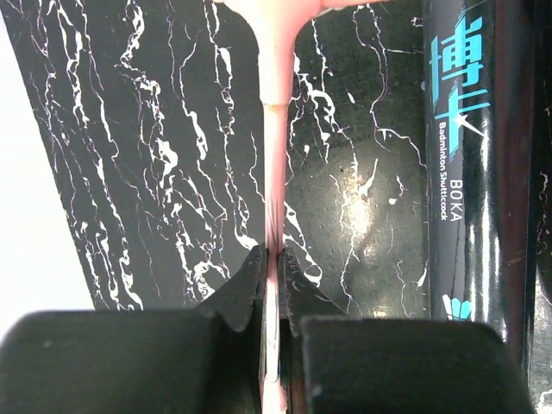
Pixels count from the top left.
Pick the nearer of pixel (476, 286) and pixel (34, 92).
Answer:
pixel (476, 286)
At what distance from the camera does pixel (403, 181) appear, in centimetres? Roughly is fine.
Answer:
about 28 cm
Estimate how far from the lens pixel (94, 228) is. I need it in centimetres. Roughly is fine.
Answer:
about 49 cm
